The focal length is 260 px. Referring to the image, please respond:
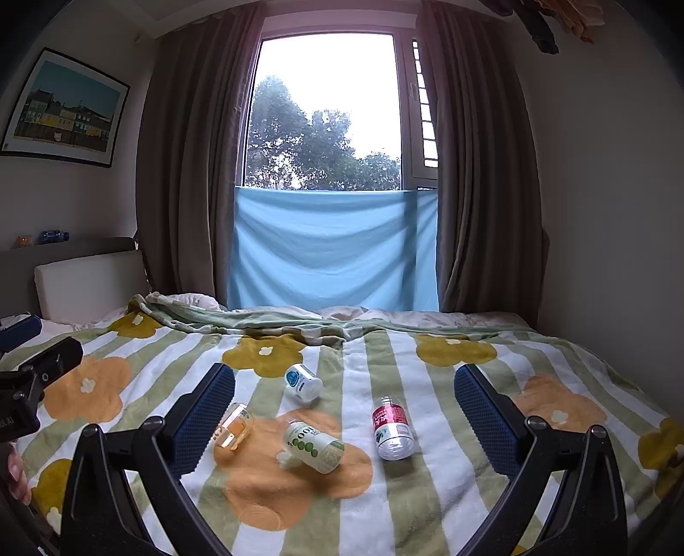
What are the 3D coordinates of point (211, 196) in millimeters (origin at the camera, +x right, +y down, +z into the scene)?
(-603, -442, 1058)

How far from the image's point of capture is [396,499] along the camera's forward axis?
282mm

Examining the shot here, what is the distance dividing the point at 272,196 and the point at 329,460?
3.925 ft

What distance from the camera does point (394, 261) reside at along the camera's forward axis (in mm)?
1299

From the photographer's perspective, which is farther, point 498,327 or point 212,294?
point 212,294

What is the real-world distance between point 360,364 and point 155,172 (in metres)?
1.33

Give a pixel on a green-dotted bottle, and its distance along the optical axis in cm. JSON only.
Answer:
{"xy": [314, 445], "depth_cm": 34.4}

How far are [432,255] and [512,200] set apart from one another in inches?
20.28

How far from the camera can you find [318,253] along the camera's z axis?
1290 millimetres

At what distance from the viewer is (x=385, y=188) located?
4.176 ft

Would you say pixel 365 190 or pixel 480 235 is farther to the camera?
pixel 365 190

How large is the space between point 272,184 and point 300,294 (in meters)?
0.60

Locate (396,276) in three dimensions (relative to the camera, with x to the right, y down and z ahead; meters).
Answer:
(0.281, -0.079, 1.312)

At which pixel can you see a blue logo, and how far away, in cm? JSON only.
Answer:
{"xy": [293, 378], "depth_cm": 56.3}

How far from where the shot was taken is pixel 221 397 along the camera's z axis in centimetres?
9.7

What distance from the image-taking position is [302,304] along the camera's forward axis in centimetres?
133.2

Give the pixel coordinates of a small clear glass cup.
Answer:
[234, 426]

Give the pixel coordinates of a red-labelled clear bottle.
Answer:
(392, 428)

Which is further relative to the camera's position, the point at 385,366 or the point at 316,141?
the point at 316,141

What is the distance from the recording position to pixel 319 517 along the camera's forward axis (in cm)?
25.8

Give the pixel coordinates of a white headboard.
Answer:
(90, 282)

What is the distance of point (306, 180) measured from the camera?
1.26m

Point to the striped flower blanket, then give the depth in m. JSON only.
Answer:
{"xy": [428, 492], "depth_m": 0.287}
